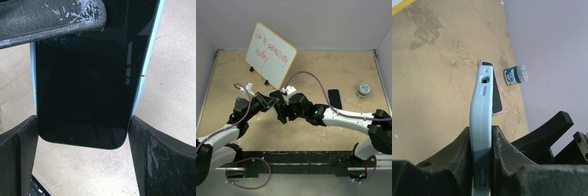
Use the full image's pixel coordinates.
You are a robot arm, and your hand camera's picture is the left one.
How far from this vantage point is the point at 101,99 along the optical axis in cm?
12.3

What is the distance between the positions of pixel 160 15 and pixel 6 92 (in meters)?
0.27

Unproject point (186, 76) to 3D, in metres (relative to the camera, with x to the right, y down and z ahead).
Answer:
(0.110, -0.027, 0.231)

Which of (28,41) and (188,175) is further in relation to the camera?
(28,41)

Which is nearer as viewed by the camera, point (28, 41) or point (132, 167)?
point (28, 41)

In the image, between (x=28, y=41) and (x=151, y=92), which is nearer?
(x=28, y=41)

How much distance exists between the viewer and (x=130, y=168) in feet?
0.81

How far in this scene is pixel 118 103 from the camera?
0.406ft

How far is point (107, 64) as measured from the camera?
0.370ft

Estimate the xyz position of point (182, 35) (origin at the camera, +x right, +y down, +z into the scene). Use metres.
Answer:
(0.106, -0.079, 0.231)

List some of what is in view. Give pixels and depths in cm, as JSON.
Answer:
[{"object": "phone", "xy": [82, 81], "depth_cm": 11.8}]

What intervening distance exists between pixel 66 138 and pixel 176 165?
0.09m

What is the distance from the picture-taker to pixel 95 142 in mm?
140

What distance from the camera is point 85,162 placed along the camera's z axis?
25.9 cm

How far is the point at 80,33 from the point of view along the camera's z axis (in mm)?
105

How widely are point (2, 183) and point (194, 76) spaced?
9.14 inches

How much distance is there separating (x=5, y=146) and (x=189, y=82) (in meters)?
0.22

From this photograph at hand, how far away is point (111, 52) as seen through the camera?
10.9 cm
